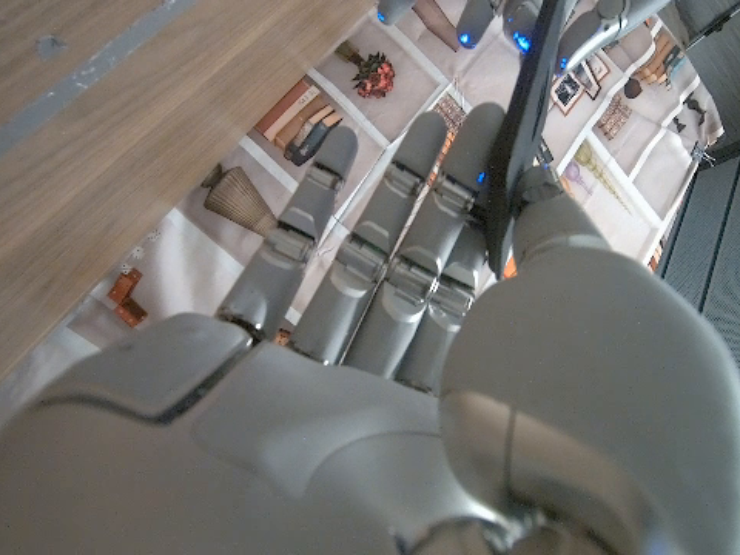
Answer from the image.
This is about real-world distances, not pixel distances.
dist the spot at (40, 329) to the spot at (708, 45)?
about 227.9 cm
I need to know which of the spot at (47, 316) and the spot at (708, 45) is farther from the camera.
the spot at (708, 45)
Does the spot at (107, 137) appear deeper in the image than the spot at (39, 113)?
yep
What is the true 3D distance from the spot at (224, 71) to the spot at (47, 316)?
about 32.3 cm
If I'm looking through this camera, how far away is the spot at (245, 85)?
about 44.9 cm
How far into the scene is the spot at (40, 329), counting from the camera?
about 41.0 cm
